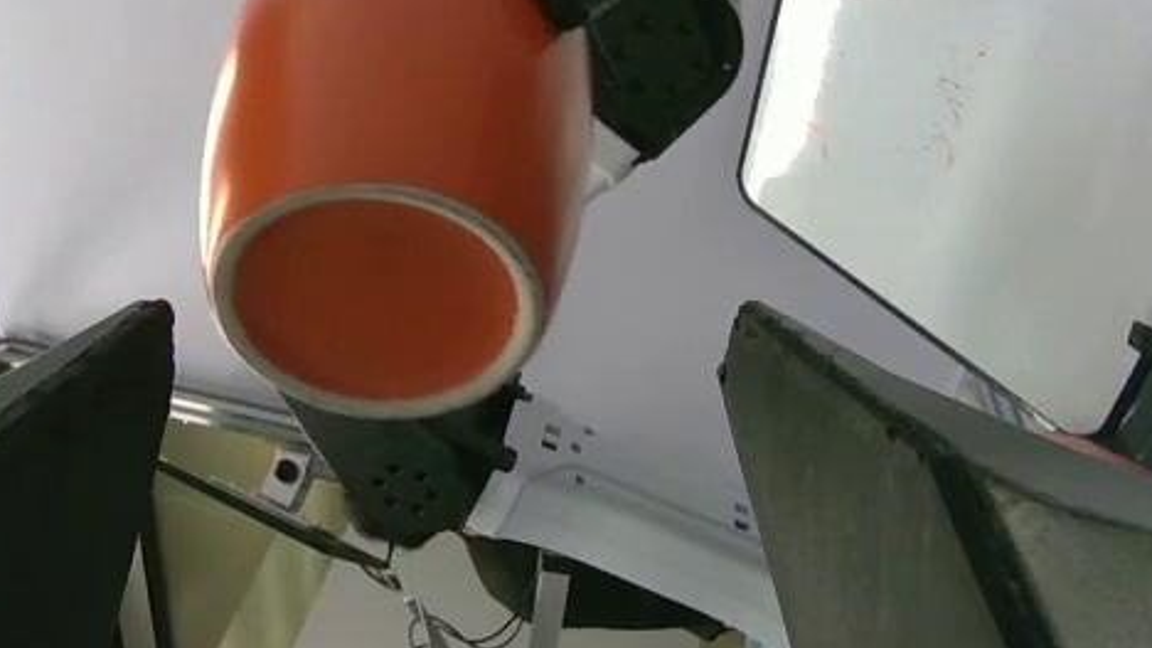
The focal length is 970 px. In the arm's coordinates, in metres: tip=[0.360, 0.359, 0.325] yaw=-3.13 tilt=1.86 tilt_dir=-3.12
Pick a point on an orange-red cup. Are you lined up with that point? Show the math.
Orange-red cup: pixel (397, 158)
Going straight down, the gripper lands at: (441, 313)
Error right in the picture ≈ 0.016 m (measured parallel to the ground, though from here the point appears left of the landing spot)
Error up in the picture ≈ -0.015 m (measured parallel to the ground, though from here the point appears above the landing spot)
Picture right, in the arm's axes = (cos(yaw), sin(yaw)) = (cos(-3.13), sin(-3.13)) = (-1.000, -0.012)
Picture up, in the arm's axes = (-sin(yaw), cos(yaw)) = (0.012, -1.000)
Move = error right * picture right + error up * picture up = 0.016 * (-1.000, -0.012) + (-0.015) * (0.012, -1.000) = (-0.016, 0.015) m
Goal = tip + move = (0.360, 0.359) + (-0.016, 0.015) = (0.344, 0.374) m
Distance to move = sqrt((-0.016)^2 + 0.015^2) = 0.022 m
Lined up (within 0.02 m)? 0.022 >= 0.02, so no
